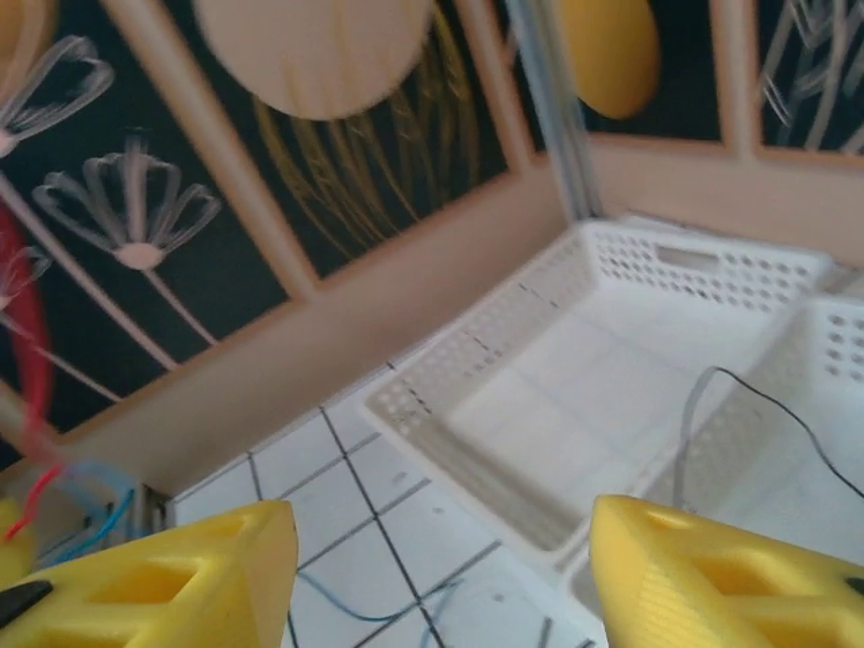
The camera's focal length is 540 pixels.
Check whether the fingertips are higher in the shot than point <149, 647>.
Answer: yes
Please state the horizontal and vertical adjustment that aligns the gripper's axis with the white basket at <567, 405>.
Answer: 125 millimeters right and 216 millimeters down
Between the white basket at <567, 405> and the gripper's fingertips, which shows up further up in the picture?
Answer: the white basket at <567, 405>
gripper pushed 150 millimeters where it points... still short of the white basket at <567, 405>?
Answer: yes
